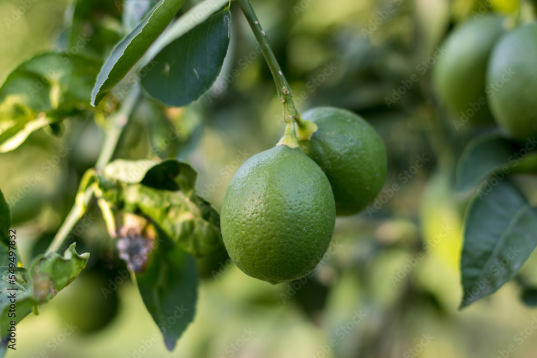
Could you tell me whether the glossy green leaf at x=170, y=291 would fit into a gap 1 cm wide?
no

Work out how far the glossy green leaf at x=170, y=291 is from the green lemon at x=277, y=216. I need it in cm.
9.0

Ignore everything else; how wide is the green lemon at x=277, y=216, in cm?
5.6

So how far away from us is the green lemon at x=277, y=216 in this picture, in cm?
26.6

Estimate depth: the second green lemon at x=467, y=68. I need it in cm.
38.7

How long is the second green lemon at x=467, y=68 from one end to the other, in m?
0.066

